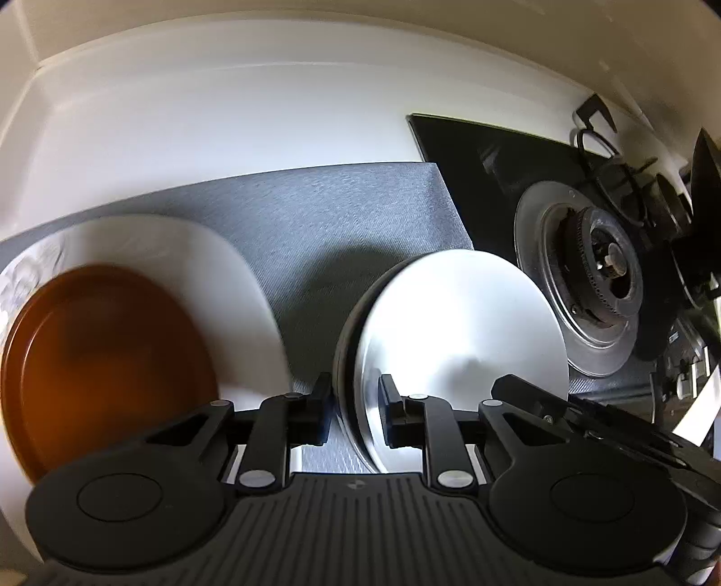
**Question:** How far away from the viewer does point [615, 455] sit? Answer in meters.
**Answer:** about 0.055 meters

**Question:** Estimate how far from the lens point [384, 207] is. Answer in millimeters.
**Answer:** about 228 millimeters

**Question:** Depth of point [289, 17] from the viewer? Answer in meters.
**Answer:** about 0.211 meters

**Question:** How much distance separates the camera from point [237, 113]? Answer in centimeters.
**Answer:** about 22.7 centimeters

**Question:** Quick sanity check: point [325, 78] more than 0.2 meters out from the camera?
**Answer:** yes

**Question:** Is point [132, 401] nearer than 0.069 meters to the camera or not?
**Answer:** no

